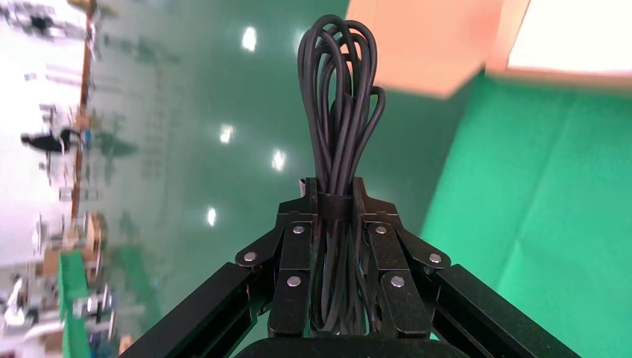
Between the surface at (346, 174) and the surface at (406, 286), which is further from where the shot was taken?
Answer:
That's the surface at (346, 174).
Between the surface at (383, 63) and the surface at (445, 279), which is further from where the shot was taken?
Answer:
That's the surface at (383, 63).
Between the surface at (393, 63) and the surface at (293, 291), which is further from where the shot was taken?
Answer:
That's the surface at (393, 63).
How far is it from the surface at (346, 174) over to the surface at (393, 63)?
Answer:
My estimate is 13.5 inches.
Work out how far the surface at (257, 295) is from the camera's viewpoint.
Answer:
Close to 4.1 inches.
